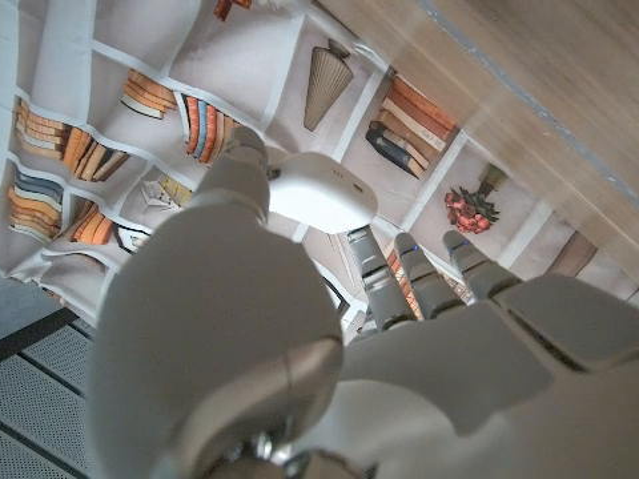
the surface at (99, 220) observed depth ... 700 mm
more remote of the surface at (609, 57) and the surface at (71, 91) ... the surface at (71, 91)
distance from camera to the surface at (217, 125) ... 601 mm
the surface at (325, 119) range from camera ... 530 mm
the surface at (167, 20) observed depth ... 566 mm
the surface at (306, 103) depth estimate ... 535 mm
